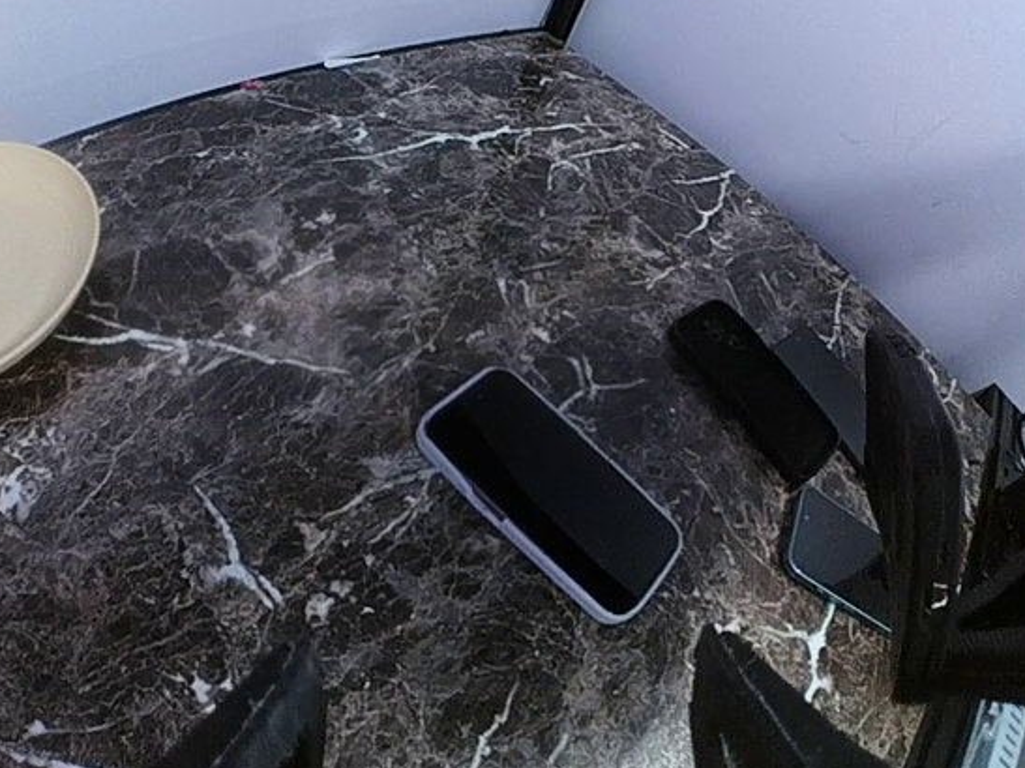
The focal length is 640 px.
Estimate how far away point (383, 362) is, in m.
0.364
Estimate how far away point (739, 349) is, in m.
0.464
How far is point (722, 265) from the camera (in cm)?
53.9
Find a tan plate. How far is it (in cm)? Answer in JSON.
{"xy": [4, 216], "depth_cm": 32.1}
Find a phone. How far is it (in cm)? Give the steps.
Pixel: (506, 450)
Opposite edges: (449, 395), (655, 589)
Apparent span = √((655 − 449)² + (589 − 395)²) = 283 px
Actual span ≈ 15.3 cm
Depth = focal length × actual span ÷ apparent span = 640 × 15.3 ÷ 283 = 34.6 cm
